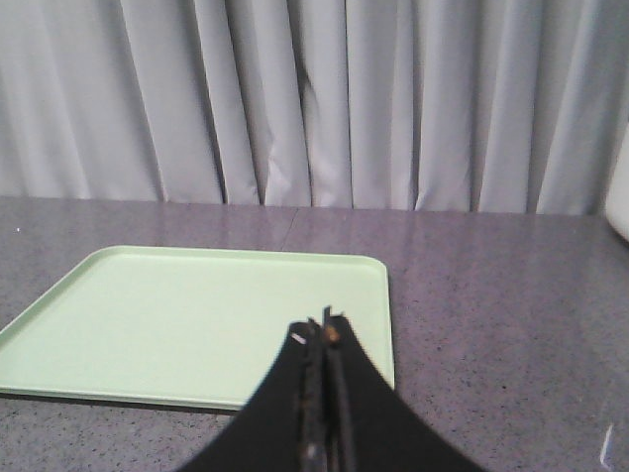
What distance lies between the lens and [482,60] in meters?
0.696

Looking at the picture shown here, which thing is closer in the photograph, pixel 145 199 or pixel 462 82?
pixel 462 82

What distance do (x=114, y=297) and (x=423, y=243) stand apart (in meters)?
0.405

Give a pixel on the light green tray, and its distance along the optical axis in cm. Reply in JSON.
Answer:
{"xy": [196, 318], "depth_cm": 50.9}

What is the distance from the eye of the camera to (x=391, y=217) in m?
0.777

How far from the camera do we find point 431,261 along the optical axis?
2.087ft

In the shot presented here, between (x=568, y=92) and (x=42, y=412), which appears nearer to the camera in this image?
(x=42, y=412)

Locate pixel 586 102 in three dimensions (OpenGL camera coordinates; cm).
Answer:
(38.7, 19.0, -69.8)

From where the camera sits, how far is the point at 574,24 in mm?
651

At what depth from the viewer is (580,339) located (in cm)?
48.5

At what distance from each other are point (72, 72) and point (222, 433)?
2.783ft

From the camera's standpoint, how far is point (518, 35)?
0.660 meters

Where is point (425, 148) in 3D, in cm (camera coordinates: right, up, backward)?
(17.2, 13.6, -75.5)

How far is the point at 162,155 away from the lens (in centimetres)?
81.5

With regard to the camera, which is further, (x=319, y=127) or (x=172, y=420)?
(x=319, y=127)

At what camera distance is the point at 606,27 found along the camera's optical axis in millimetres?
647

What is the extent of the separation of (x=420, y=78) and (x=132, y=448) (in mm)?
596

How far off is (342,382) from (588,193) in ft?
2.629
